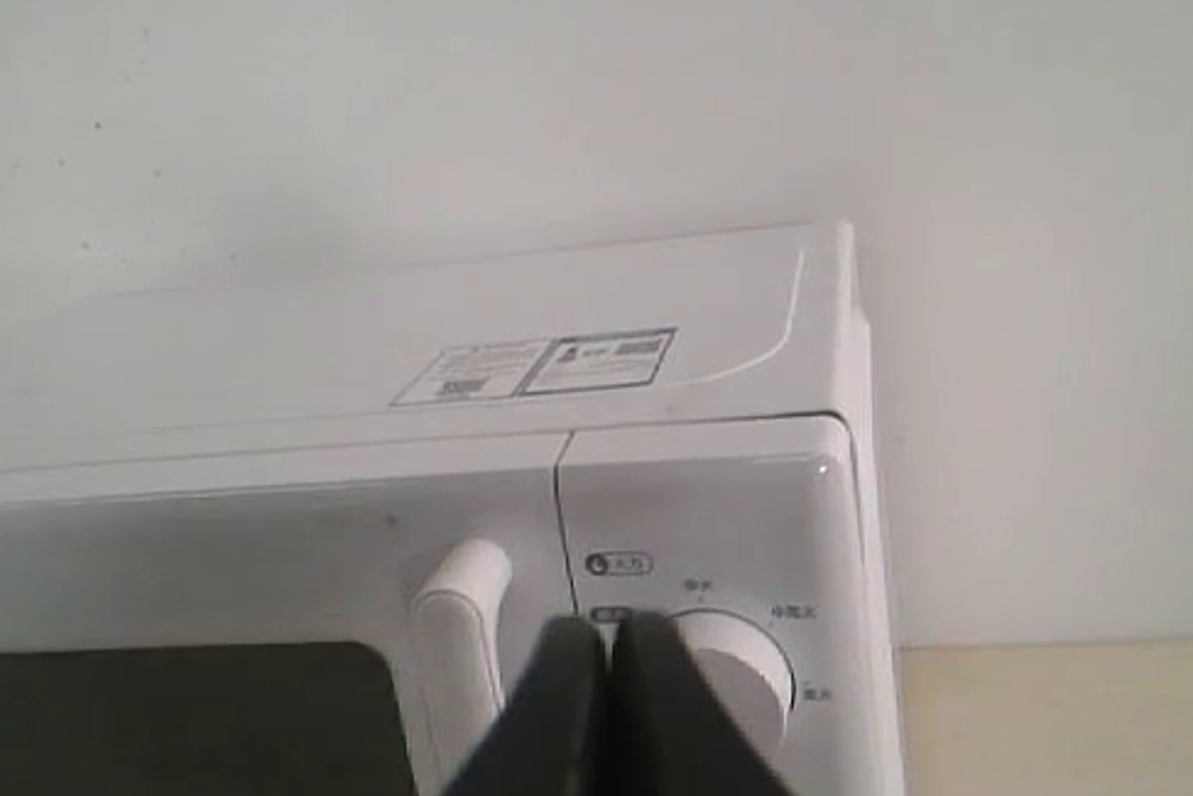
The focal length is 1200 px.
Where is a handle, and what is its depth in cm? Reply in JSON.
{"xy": [464, 628], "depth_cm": 31.7}
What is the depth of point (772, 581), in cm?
32.9
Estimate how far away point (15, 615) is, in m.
0.393
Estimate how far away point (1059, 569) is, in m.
0.647
